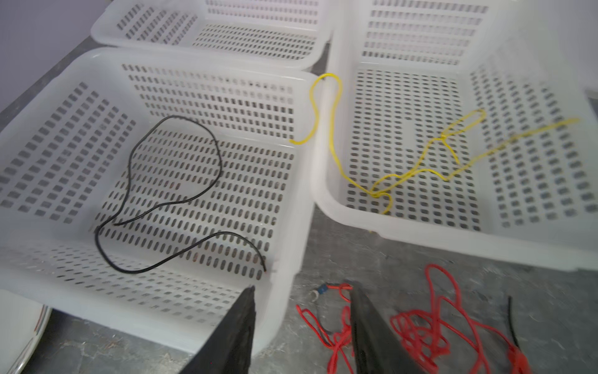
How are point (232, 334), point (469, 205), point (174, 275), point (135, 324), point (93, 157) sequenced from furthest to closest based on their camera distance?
point (93, 157) > point (469, 205) > point (174, 275) > point (135, 324) > point (232, 334)

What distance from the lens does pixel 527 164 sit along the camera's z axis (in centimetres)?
24.1

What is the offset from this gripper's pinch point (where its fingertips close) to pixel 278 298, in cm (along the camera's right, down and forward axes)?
(-1.7, 3.1, 6.1)

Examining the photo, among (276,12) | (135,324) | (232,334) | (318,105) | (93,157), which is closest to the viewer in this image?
(232,334)

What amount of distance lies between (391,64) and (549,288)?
1.185 feet

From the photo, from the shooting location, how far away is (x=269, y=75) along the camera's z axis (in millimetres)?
253

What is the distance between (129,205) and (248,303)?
307mm

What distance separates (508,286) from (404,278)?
0.116 metres

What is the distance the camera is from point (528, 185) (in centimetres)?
23.5

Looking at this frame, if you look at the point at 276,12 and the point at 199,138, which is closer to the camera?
the point at 199,138

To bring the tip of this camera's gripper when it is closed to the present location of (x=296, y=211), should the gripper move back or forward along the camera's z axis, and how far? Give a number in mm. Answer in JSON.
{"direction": "forward", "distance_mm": 86}

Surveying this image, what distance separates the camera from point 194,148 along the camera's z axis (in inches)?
13.09

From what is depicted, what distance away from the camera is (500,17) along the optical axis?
302 millimetres

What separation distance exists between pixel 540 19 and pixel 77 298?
0.561m

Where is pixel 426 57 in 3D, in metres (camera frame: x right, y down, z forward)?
(0.213, -0.197, 0.361)

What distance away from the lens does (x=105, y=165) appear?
0.312m

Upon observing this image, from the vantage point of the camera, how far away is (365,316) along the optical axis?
0.235 ft

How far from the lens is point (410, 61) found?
369mm

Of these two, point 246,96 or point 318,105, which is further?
point 246,96

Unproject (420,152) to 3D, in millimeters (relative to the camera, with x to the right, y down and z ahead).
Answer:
(175, -38, 312)

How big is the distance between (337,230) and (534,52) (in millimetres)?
323

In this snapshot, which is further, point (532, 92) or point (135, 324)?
point (532, 92)

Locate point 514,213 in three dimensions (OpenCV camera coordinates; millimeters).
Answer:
(245, 36, 242)

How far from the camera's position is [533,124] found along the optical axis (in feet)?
0.801

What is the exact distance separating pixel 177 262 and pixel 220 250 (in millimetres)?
52

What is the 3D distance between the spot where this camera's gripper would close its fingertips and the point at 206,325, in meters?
0.107

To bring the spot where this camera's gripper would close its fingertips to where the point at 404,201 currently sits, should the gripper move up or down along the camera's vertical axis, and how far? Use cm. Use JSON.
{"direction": "up", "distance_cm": 2.4}
